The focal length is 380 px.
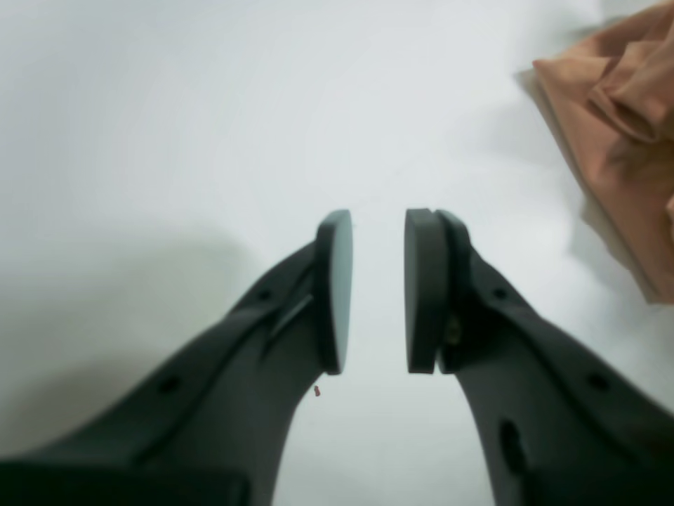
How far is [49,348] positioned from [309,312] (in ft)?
0.580

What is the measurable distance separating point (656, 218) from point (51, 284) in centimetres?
34.7

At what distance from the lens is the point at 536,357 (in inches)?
2.47

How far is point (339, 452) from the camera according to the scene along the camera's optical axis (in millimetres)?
194

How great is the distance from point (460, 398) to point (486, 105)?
18.3cm

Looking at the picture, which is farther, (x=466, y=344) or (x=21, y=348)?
(x=21, y=348)

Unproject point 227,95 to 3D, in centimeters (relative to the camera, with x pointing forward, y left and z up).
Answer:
(23.5, 6.3, 9.2)

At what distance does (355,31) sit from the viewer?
0.251 metres

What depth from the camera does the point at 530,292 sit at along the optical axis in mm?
215

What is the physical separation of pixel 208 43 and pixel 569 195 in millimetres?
244

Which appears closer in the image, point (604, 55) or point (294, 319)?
point (294, 319)

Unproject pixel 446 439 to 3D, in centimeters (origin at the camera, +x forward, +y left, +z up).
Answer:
(19.5, -5.8, -9.9)

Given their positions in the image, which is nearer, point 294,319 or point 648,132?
point 294,319

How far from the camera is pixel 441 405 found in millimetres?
199

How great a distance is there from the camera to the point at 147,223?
0.709 ft

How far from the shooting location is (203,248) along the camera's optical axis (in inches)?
8.44

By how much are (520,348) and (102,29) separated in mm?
285

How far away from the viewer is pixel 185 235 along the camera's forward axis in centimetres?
21.6

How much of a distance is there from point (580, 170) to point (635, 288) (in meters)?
0.083

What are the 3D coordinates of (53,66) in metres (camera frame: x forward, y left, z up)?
(0.234, 0.156, 0.104)

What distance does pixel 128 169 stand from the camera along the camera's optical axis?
8.73 inches
